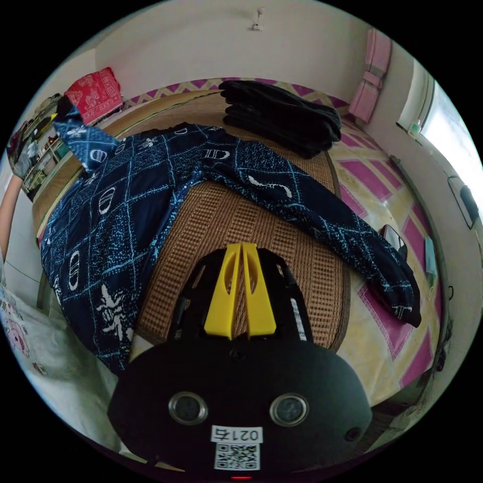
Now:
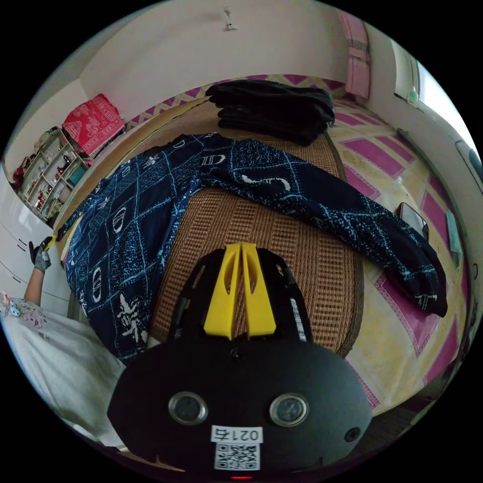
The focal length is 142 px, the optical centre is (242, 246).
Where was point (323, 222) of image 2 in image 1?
[320, 233]
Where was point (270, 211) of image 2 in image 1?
[271, 215]
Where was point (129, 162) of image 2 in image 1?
[124, 140]
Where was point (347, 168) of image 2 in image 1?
[341, 186]
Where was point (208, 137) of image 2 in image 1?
[212, 130]
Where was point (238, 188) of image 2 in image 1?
[242, 188]
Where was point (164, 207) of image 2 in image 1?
[160, 193]
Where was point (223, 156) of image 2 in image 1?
[227, 153]
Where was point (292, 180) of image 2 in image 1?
[293, 189]
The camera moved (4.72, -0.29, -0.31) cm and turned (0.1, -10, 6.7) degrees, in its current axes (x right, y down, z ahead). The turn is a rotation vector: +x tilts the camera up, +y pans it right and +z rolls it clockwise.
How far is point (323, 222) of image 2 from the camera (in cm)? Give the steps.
Match in image 1: (320, 233)
Lens distortion: too large to triangulate
Estimated depth ≈ 22.4 cm
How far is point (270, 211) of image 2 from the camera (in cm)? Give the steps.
Match in image 1: (271, 215)
Lens distortion: small
Without the rotation = (271, 215) rotated by (-0.1, 10, -6.7) degrees = (294, 209)
Parallax in x = 294 − 270 = 24 px
Pixels from centre = 294 − 242 = 52 px
Depth = (focal length × move right − pixels from centre × move ahead) / parallax = (142 × 4.72 − 52 × (-0.31)) / 24 = (670.24 − (-16.12)) / 24 = 686.36 / 24 = 28.6 cm
